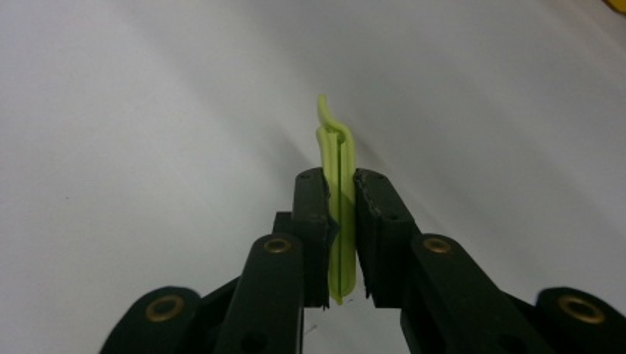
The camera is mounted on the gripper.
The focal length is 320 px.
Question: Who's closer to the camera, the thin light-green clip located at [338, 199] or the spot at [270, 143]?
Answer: The thin light-green clip located at [338, 199].

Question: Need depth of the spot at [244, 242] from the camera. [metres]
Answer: 0.133 m.

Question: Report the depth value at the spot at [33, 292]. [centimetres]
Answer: 12.8 cm.

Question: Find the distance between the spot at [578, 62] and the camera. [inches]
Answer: 5.9 in.

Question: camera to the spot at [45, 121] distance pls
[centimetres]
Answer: 13.8 cm.

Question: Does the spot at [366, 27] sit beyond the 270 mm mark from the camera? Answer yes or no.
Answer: No.

